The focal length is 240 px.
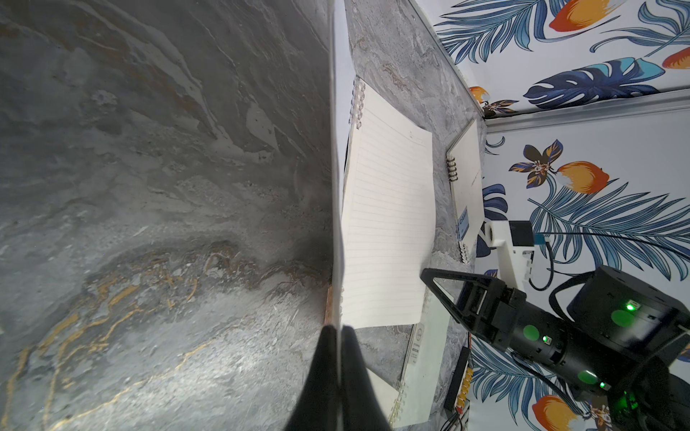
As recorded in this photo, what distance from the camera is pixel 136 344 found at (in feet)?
0.46

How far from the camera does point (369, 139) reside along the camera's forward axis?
0.937 ft

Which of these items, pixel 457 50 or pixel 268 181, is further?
pixel 457 50

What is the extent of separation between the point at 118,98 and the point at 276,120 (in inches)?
3.78

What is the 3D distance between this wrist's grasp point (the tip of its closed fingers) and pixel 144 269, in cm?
12.3

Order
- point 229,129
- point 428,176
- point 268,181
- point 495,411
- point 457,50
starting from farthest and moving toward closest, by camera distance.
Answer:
1. point 495,411
2. point 457,50
3. point 428,176
4. point 268,181
5. point 229,129

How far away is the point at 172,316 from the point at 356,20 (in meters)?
0.30

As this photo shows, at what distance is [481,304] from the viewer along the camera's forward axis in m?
0.30

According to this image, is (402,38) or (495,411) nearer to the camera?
(402,38)

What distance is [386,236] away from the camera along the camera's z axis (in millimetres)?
320

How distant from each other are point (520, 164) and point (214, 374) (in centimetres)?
79.6

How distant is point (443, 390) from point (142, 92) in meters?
0.66

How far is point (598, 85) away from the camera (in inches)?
20.14

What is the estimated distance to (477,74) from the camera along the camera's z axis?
54.8 cm

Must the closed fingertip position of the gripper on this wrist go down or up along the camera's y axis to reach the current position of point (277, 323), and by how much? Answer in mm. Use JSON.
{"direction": "down", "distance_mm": 46}

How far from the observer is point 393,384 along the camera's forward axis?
0.36m

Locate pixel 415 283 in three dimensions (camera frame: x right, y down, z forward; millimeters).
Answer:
(121, 119, 387)

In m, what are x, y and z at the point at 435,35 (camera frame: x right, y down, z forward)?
(0.172, -0.284, 0.434)

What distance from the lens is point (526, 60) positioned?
476 mm

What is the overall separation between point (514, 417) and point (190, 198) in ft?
2.80

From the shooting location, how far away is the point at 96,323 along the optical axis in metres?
0.13

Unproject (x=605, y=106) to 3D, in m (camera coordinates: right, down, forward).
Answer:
(0.608, -0.208, 0.550)

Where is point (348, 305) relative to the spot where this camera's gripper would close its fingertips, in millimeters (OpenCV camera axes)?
(9, 58, 179)

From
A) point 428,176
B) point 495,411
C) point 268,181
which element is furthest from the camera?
point 495,411

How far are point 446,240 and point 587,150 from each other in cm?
42.9

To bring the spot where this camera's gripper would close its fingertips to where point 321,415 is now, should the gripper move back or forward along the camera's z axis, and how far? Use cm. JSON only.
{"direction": "back", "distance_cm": 3.8}
